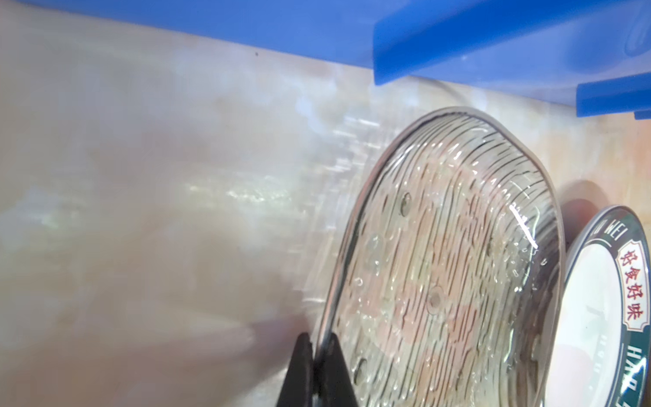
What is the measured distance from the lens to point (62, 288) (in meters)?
0.068

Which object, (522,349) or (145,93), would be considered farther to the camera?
(522,349)

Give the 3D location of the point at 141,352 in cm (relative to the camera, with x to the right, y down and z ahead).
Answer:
(-4.9, 3.7, 7.9)

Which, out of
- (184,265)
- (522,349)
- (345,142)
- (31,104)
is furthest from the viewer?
(522,349)

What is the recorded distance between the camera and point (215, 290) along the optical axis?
87 mm

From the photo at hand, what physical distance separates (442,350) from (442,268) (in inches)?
1.45

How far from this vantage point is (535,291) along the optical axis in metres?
0.172

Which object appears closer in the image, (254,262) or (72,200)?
(72,200)

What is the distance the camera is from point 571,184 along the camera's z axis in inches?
8.09

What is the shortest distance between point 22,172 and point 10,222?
1.1 cm

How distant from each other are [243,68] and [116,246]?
56mm

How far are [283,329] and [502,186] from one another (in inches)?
4.95

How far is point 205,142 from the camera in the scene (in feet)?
0.263

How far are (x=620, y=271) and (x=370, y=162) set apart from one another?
26.1cm

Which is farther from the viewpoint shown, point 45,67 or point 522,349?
point 522,349

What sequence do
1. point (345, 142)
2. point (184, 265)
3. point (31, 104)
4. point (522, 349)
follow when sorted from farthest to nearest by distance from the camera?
point (522, 349) > point (345, 142) > point (184, 265) > point (31, 104)

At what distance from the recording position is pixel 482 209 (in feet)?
0.481

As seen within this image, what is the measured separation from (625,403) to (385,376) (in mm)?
256

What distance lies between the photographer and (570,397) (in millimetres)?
220

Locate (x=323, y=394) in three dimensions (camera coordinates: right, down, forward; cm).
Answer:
(-0.1, 4.2, 7.2)

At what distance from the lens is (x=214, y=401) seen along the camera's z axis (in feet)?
0.298

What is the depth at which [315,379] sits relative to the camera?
8.1cm

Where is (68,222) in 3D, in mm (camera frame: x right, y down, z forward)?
(-61, 4, 67)
